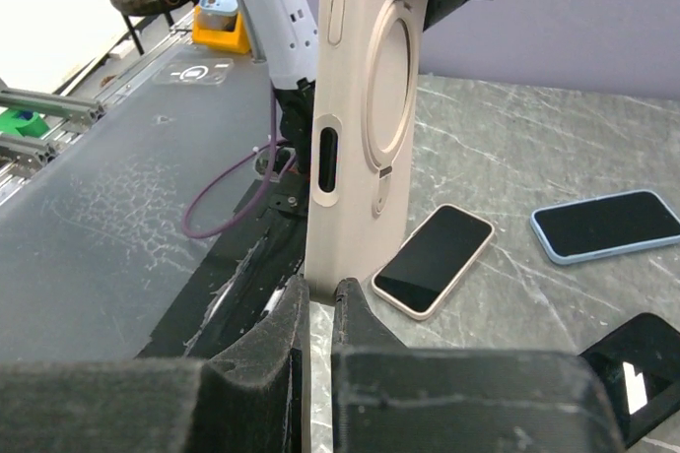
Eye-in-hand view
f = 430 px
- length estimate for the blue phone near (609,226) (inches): 6.1
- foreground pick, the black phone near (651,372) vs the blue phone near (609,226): black phone
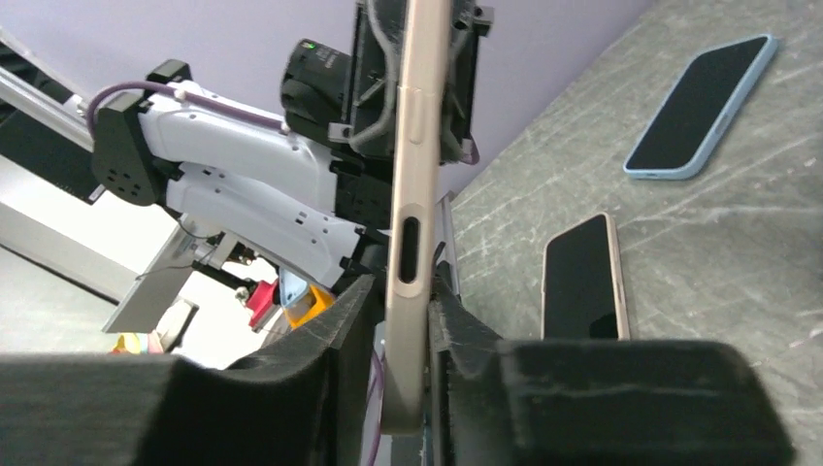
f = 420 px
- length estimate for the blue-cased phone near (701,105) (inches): 6.0
